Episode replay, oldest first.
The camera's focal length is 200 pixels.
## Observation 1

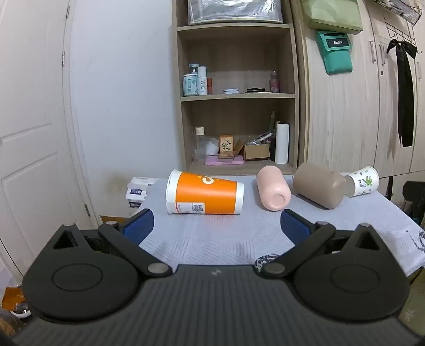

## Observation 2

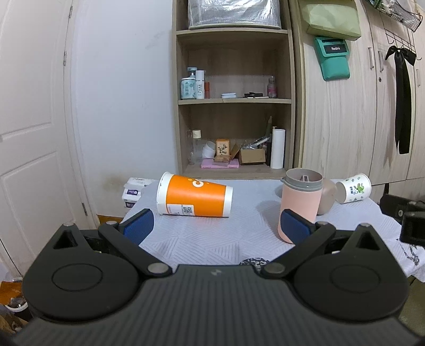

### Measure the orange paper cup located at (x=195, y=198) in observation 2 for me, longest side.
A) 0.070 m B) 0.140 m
B) 0.140 m

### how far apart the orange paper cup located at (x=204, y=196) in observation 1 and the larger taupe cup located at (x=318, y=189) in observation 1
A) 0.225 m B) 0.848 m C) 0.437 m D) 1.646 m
A) 0.225 m

